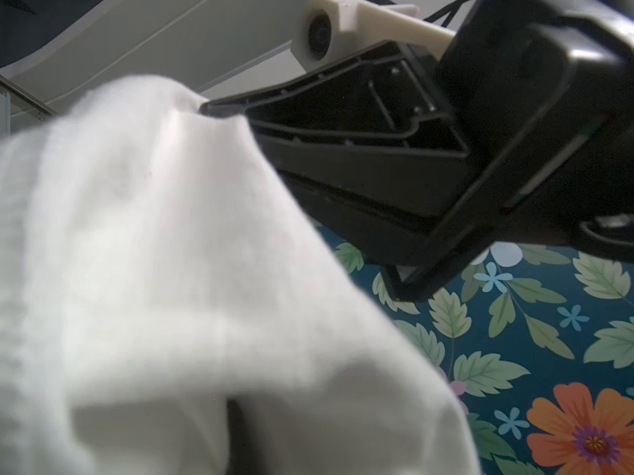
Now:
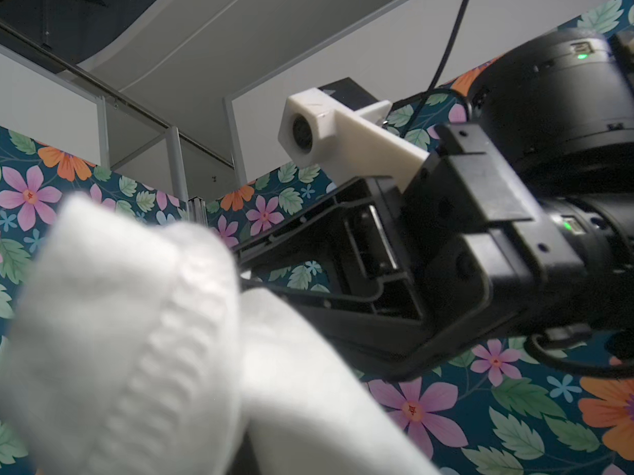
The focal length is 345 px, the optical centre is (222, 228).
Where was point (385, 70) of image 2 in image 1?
hidden
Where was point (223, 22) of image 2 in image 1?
[161, 43]
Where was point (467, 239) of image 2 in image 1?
moved
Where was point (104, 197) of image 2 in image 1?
out of view
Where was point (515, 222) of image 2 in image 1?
moved
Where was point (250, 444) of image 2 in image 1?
moved
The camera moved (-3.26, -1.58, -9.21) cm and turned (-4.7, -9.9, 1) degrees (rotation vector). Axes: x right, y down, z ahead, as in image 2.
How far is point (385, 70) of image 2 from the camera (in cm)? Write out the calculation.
Match in image 1: hidden, so can't triangulate
Depth ≈ 72.4 cm
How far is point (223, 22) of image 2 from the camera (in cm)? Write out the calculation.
Match in image 1: (161, 43)
Lens distortion: small, but non-square pixels can throw off triangulation
Depth ≈ 169.9 cm
